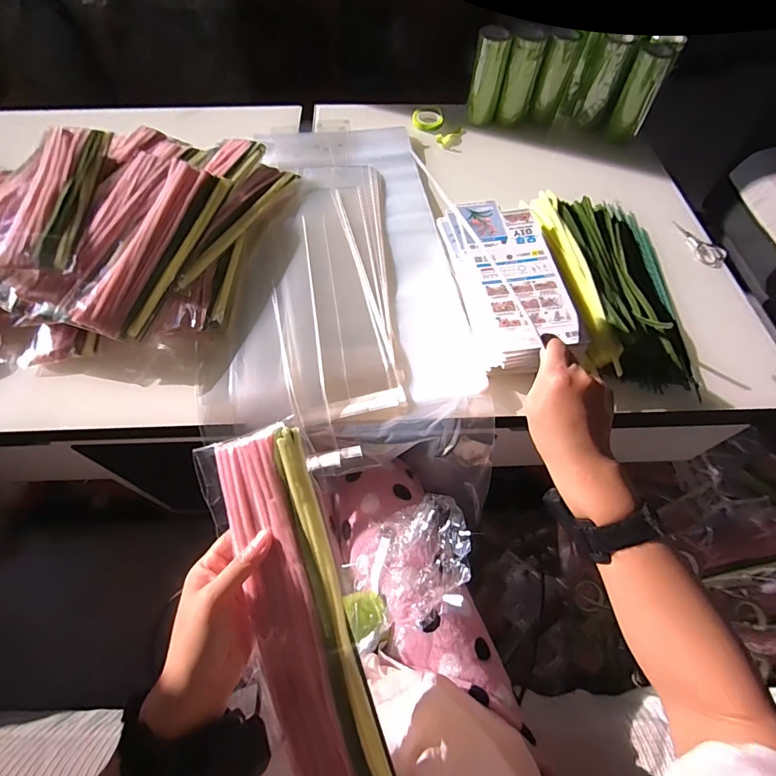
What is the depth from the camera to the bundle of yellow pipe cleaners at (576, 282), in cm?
59.1
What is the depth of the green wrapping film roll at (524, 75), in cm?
82.4
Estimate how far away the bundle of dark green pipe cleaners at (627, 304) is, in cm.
61.3
